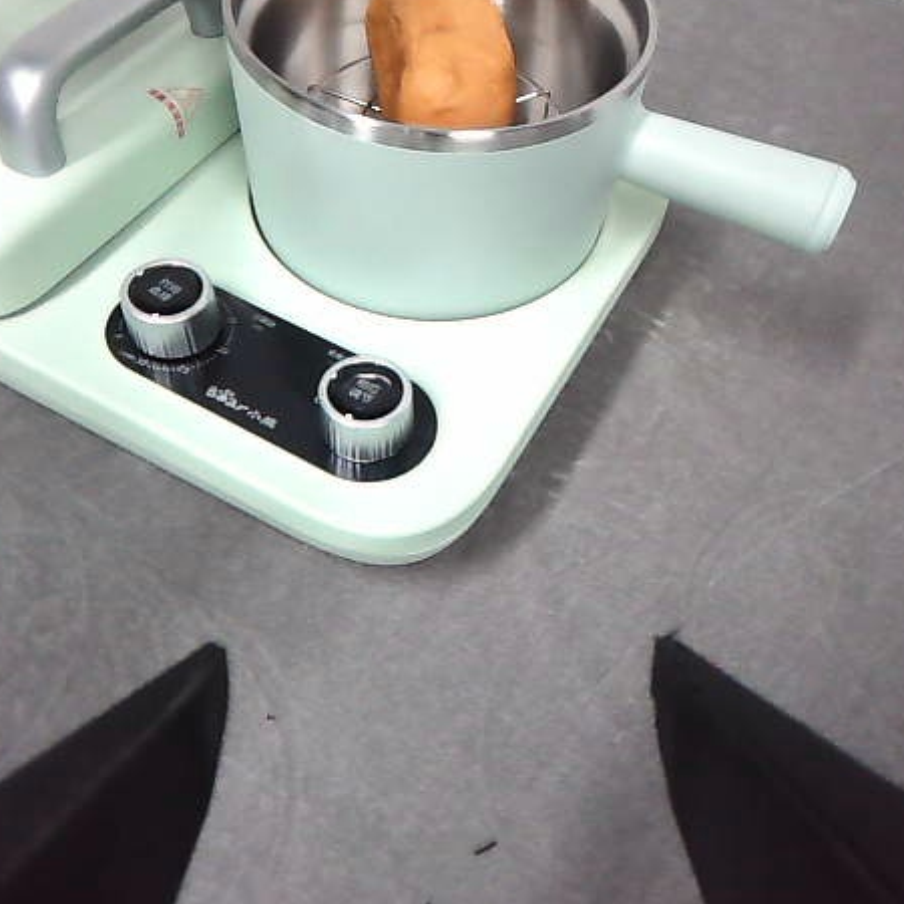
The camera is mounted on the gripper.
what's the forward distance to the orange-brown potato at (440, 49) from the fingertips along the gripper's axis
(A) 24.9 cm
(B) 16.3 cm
(A) 24.9 cm

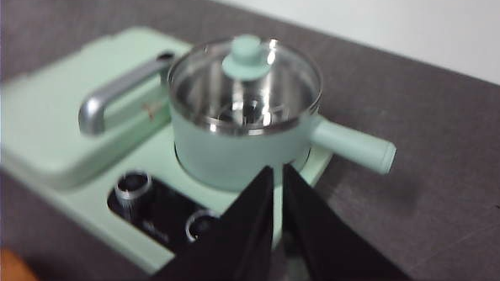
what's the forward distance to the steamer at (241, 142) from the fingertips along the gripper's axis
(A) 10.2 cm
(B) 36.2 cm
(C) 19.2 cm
(C) 19.2 cm

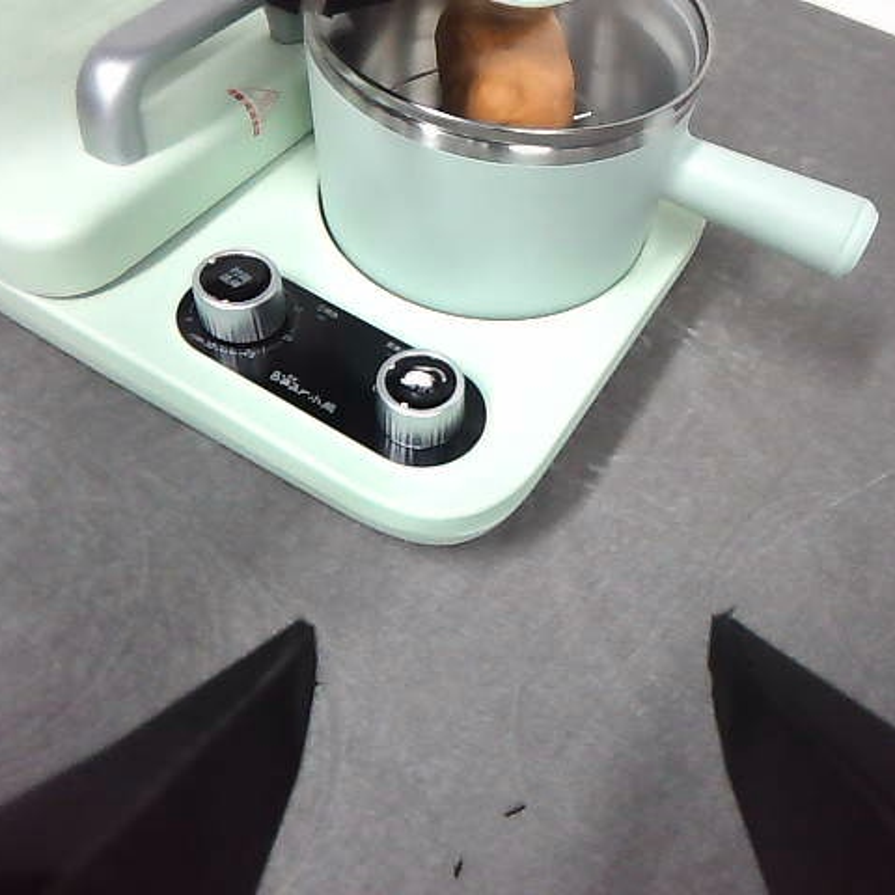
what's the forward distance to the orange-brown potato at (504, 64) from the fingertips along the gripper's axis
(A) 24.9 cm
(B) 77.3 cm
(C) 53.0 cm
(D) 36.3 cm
(A) 24.9 cm

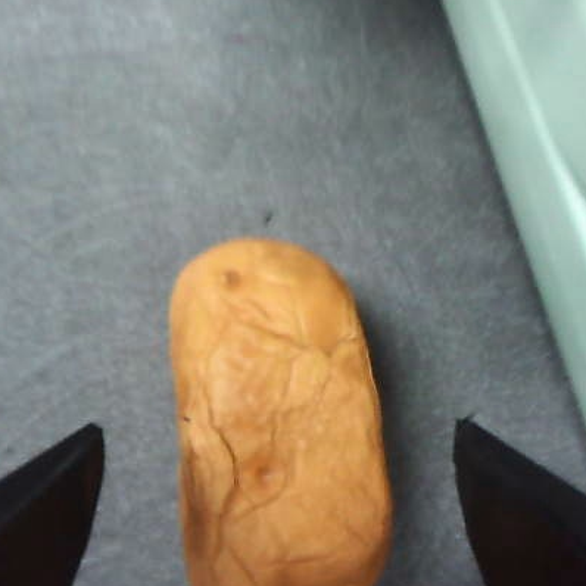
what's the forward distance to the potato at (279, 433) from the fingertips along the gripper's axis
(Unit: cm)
1.8 cm.

